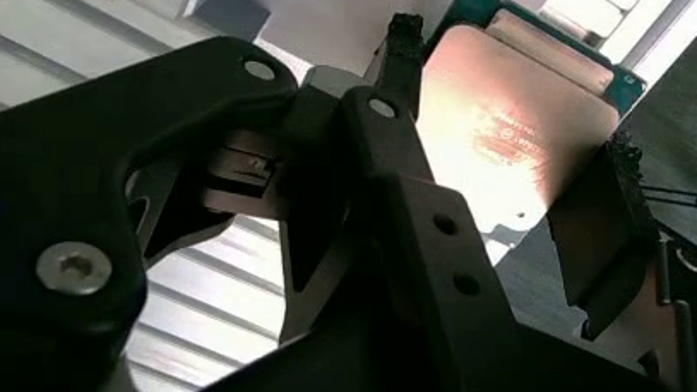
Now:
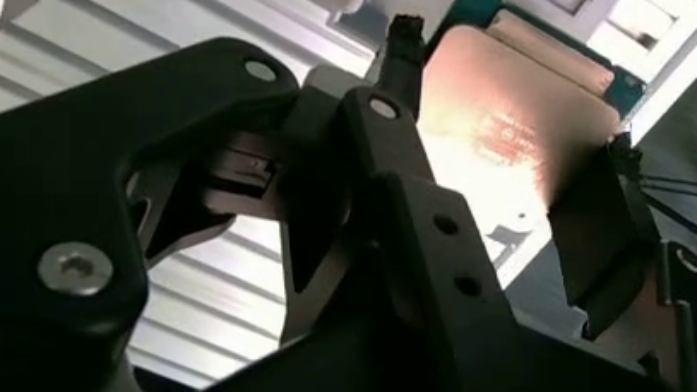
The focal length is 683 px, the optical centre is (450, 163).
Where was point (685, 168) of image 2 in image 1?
[676, 176]
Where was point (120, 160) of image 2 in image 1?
on the gripper
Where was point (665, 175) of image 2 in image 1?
[654, 184]
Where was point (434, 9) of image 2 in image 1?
[325, 1]
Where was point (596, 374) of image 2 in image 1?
on the gripper
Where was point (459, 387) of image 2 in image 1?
on the gripper
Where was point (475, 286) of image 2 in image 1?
on the gripper
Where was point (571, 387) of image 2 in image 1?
on the gripper
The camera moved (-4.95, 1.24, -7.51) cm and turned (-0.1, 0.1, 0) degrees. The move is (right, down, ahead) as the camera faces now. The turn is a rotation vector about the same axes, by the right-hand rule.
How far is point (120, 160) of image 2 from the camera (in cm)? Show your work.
Match in image 1: it moves with the camera, so can't triangulate
Depth ≈ 7.7 cm
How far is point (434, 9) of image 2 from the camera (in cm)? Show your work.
Match in image 1: (325, 1)
Lens distortion: small
Corrected for the turn = (325, 1) rotated by (0.1, -0.1, 0) degrees = (324, 0)
Shift in x = 324 - 434 = -110 px
Pixels from centre = 324 - 450 = -126 px
Depth = (focal length * move right - pixels from centre * move ahead) / shift = (683 * (-4.95) - (-126) * (-7.51)) / (-110) = (-3380.85 - 946.26) / (-110) = -4327.11 / (-110) = 39.3 cm
